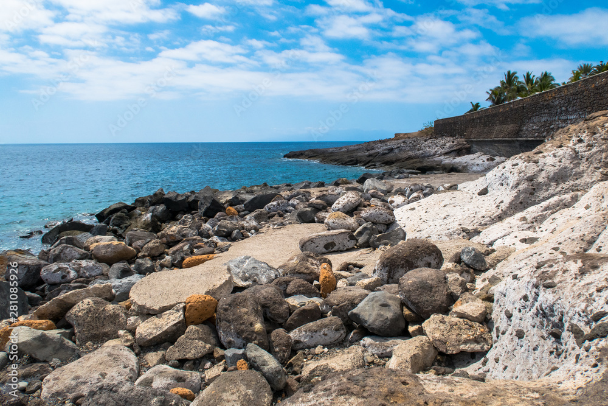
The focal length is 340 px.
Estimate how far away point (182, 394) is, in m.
2.599
